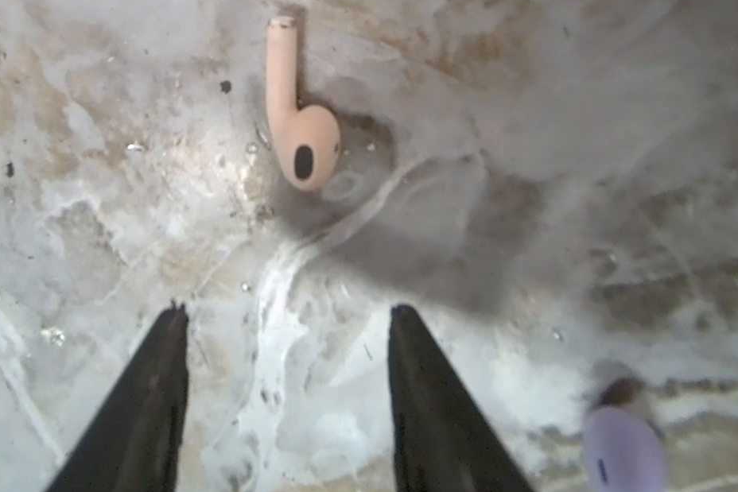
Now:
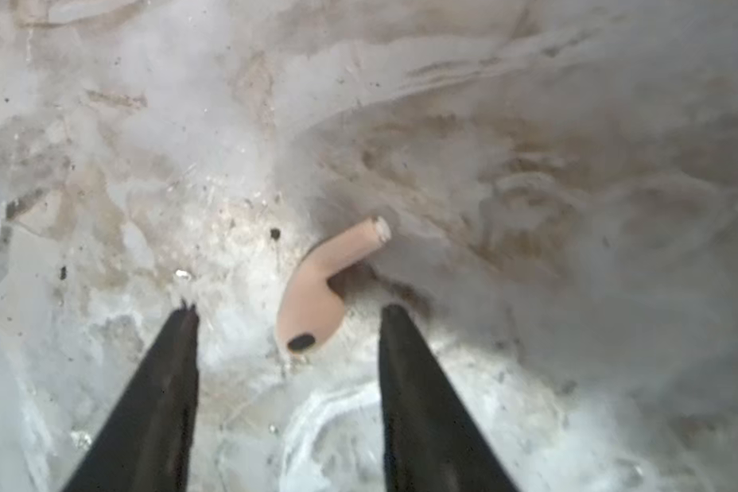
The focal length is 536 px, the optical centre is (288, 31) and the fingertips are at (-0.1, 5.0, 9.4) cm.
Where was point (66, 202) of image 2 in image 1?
[2, 94]
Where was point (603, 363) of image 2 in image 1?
[571, 157]
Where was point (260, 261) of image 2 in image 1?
[213, 118]
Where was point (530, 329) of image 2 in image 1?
[495, 136]
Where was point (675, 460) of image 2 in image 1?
[647, 241]
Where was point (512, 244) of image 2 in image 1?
[471, 51]
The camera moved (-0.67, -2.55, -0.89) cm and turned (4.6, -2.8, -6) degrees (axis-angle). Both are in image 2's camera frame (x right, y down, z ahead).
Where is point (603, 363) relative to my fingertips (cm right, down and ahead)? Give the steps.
In image 1: (571, 157)
Lens distortion: small, but non-square pixels can throw off triangulation
Depth: about 10.7 cm
Right of the camera: about 6.3 cm
Down from the camera: about 6.2 cm
Offset = (right, down, depth) - fingertips = (6.3, 6.2, 10.7) - (-0.1, 5.0, 9.4) = (6.4, 1.2, 1.3) cm
Is that point where the fingertips would close? no
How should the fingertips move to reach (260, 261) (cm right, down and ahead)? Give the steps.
In image 1: (213, 118)
Lens distortion: small, but non-square pixels can throw off triangulation
Depth: about 13.0 cm
Right of the camera: about -0.7 cm
Down from the camera: about 5.2 cm
Offset = (right, down, depth) - fingertips = (-0.7, 5.2, 13.0) - (-0.1, 5.0, 9.4) = (-0.6, 0.2, 3.6) cm
Is that point where the fingertips would close? no
